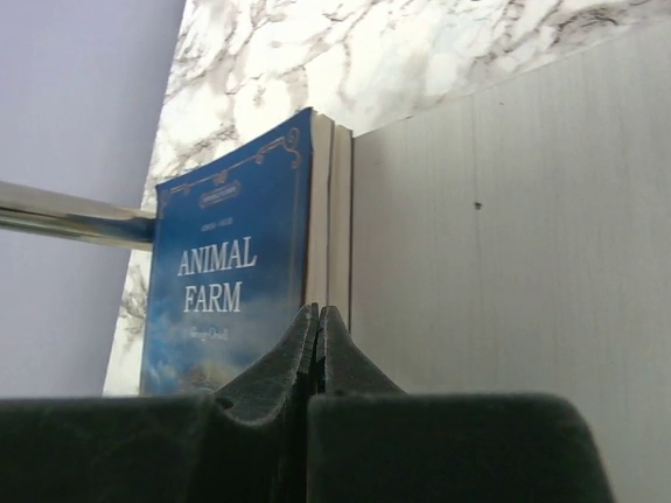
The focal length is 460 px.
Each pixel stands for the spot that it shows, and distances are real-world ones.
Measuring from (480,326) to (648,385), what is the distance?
0.046m

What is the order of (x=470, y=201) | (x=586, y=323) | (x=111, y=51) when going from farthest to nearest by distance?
(x=111, y=51) → (x=470, y=201) → (x=586, y=323)

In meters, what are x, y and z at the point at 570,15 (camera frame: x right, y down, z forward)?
(0.104, -0.105, 0.202)

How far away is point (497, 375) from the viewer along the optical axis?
0.136m

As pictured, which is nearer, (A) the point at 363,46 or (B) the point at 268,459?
(B) the point at 268,459

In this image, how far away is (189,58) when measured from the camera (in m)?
0.477

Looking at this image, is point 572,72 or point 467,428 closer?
point 467,428

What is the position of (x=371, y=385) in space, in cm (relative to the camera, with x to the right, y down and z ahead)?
(0.7, 2.5, 8.3)

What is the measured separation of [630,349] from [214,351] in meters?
0.160

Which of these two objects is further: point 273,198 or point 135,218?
point 135,218

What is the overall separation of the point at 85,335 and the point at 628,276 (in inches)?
22.21

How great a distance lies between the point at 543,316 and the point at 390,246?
6.0cm

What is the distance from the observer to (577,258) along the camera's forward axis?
0.411 feet

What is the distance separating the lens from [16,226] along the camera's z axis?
235 millimetres

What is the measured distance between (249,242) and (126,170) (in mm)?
407

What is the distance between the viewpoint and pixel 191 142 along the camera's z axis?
0.444 m

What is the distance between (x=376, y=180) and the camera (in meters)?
0.180

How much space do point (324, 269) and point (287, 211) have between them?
0.027 meters

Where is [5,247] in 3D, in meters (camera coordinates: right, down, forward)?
(-0.340, -0.004, 0.468)

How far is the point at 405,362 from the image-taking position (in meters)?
0.158

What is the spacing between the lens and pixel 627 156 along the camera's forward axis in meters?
0.120

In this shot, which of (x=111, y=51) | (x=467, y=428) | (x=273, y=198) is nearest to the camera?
(x=467, y=428)

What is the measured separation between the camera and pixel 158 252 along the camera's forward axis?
264 millimetres
